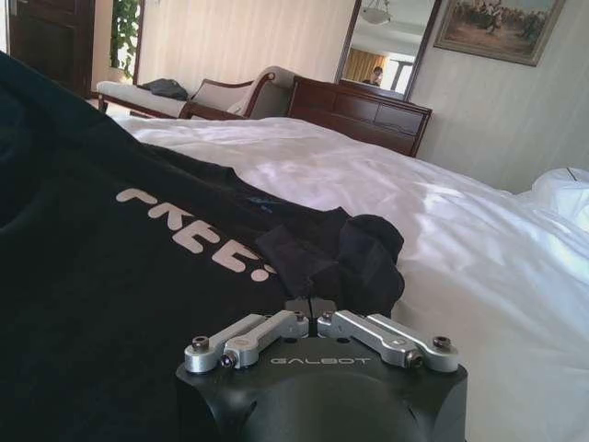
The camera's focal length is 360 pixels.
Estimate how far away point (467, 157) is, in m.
3.146
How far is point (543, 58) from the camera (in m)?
2.788
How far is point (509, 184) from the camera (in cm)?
307.3
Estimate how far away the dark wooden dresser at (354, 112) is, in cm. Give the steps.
Physical size ~ 112.6 cm
Edge pixels: (293, 93), (422, 133)
Apparent size = sqrt((422 - 293)**2 + (133 - 93)**2) = 135 px
Distance = focal length * physical size / apparent size = 360 * 112.6 / 135 = 300.3 cm
